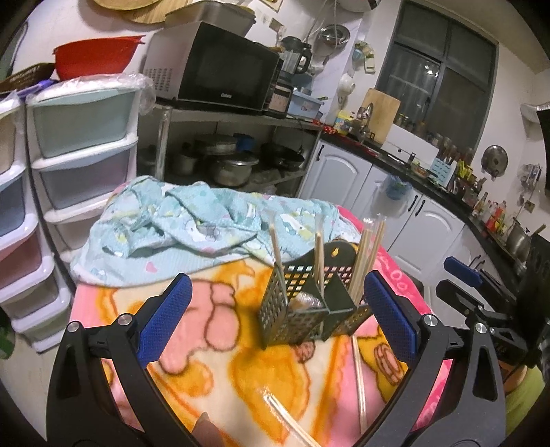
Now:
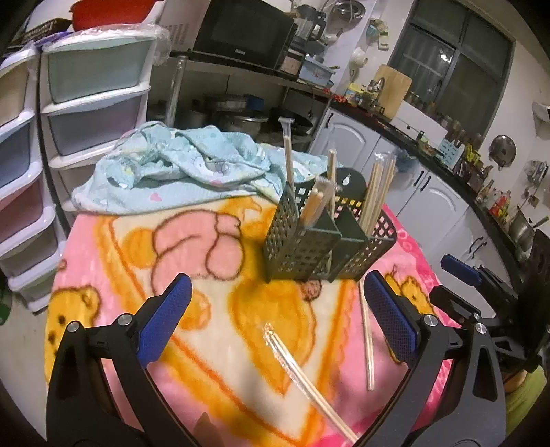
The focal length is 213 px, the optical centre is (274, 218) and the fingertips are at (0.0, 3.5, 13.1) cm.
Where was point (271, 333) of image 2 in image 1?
[269, 395]
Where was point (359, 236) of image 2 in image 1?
[348, 305]
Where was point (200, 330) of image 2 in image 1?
[205, 396]
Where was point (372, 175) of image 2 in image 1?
[362, 242]
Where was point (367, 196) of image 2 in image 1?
[357, 261]
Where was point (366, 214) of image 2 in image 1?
[356, 280]
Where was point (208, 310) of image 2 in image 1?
[211, 379]
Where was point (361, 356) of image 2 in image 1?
[353, 404]
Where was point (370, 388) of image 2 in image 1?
[362, 431]
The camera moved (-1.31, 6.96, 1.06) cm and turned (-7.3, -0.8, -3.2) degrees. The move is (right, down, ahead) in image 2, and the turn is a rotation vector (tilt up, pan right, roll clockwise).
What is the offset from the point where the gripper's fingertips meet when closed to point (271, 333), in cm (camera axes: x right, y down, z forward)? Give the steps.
Same point in image 1: (269, 395)
Lens distortion: too large to triangulate
Depth by eye ≈ 23.2 cm
Right of the camera ≈ -0.4 cm
Down from the camera ≈ 14.0 cm
From the fingertips = (right, down, depth) - fingertips = (-0.4, 14.0, 23.2) - (0.0, 3.5, 13.1) = (-0.4, 10.5, 10.1) cm
Would the fingertips close on that exact spot? no
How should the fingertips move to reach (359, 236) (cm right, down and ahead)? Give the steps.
Same point in image 1: (348, 305)
Lens distortion: too large to triangulate
Depth by eye ≈ 27.9 cm
Right of the camera ≈ 11.8 cm
Down from the camera ≈ 2.5 cm
From the fingertips = (right, down, depth) - fingertips = (11.8, 2.5, 27.9) - (0.0, 3.5, 13.1) = (11.8, -1.0, 14.8) cm
Would the fingertips close on that exact spot? no
